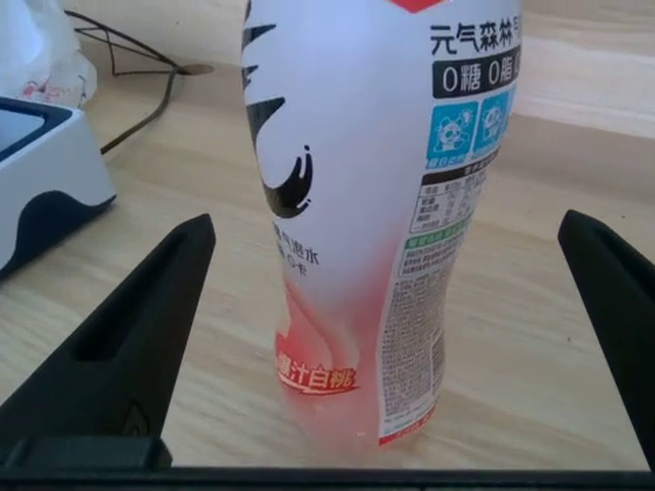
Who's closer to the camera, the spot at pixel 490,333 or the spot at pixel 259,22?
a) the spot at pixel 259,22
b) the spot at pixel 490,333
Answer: a
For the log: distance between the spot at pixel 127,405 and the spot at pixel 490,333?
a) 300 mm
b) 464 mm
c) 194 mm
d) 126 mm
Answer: c
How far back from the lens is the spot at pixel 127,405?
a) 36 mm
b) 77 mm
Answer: b
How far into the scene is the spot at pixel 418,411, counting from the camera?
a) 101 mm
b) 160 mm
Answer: b
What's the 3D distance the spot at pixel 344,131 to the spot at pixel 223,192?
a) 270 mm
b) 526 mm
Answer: a
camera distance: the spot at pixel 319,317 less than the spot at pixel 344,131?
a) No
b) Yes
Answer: a
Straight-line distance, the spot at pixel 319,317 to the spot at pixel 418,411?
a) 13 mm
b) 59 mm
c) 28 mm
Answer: b
